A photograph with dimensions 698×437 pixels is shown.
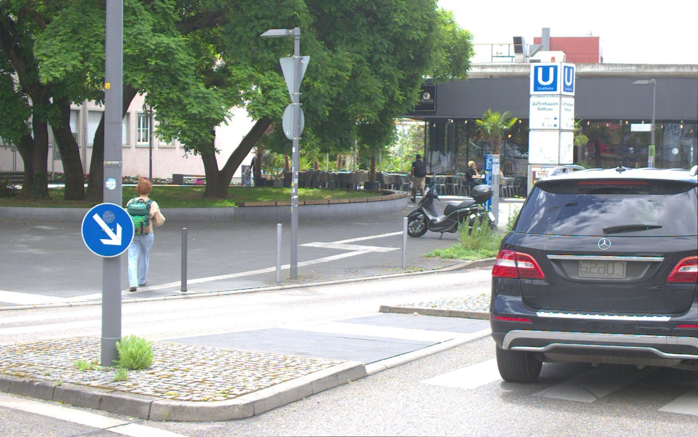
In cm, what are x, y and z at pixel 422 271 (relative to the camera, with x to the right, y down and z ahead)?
(136, 102, 2226)

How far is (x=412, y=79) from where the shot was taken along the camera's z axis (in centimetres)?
3139

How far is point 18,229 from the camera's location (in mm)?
26788

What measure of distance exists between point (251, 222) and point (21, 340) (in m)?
18.3

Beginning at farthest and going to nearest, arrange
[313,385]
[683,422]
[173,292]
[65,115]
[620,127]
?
[620,127], [65,115], [173,292], [313,385], [683,422]

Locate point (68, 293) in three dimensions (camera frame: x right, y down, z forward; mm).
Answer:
(-3865, 1092, 17295)

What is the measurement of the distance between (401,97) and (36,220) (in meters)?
9.40

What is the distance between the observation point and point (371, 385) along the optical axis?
10.1 meters

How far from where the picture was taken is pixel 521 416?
28.7 ft

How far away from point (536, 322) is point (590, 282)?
47cm

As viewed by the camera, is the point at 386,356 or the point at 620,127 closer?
the point at 386,356

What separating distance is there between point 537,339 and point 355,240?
18677 mm

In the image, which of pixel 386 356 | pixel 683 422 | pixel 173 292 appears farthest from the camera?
pixel 173 292

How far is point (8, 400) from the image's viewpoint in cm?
900

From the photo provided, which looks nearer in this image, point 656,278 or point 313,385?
point 656,278

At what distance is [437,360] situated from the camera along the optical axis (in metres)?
11.5

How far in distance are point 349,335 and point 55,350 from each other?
353 centimetres

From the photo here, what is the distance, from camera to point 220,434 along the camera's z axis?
7854 mm

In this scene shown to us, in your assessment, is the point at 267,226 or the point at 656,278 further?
the point at 267,226

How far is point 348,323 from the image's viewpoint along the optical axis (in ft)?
47.8

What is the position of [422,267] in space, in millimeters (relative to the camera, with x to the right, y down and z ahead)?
(1408, 979, 22972)

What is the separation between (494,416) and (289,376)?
178 cm

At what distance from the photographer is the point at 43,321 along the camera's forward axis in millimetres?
14591
